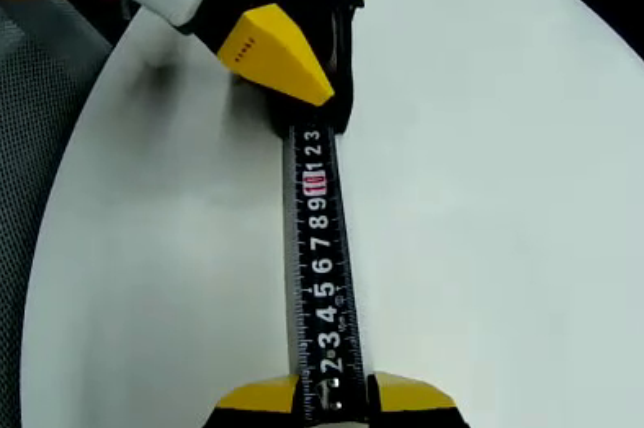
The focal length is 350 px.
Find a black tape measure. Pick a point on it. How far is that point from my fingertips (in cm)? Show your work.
Where the fingertips would meet: pixel (335, 371), depth ≈ 12.5 cm
Black tape measure: pixel (317, 245), depth ≈ 13.8 cm
Ahead = object depth - fingertip depth = 13.8 - 12.5 = 1.3 cm
Right of the fingertips ≈ -0.7 cm
Down from the fingertips ≈ -4.8 cm
Straight-line distance = sqrt(ahead^2 + right^2 + down^2) = sqrt(1.3^2 + (-0.7)^2 + (-4.8)^2) = 5.0 cm
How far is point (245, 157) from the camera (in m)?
0.176
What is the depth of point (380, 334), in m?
0.133
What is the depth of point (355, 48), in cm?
22.2
